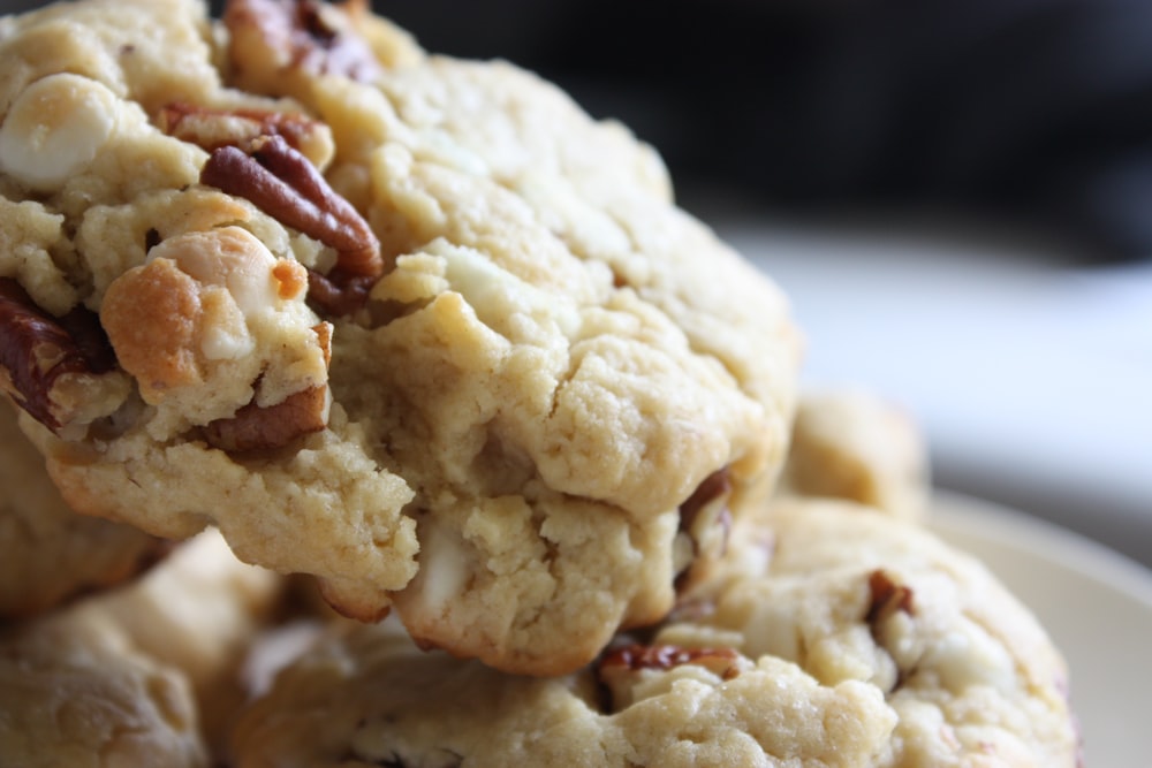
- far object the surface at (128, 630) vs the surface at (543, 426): The surface at (128, 630)
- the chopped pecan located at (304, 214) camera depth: 5.1 inches
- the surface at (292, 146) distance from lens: 5.3 inches
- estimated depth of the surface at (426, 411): 5.2 inches
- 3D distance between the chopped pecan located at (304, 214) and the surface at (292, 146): 0.3 inches
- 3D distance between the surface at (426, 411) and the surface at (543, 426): 0.3 inches
